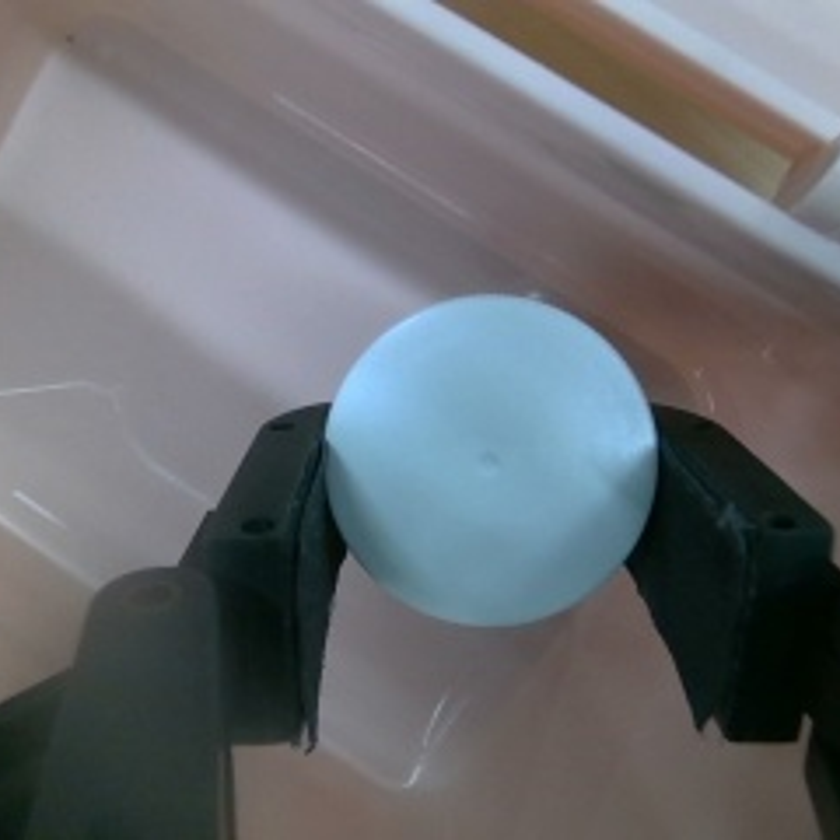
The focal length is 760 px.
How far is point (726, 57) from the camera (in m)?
0.075
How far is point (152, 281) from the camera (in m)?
0.209
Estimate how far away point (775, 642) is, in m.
0.073
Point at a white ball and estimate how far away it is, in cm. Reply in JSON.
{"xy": [491, 421], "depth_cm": 9.0}
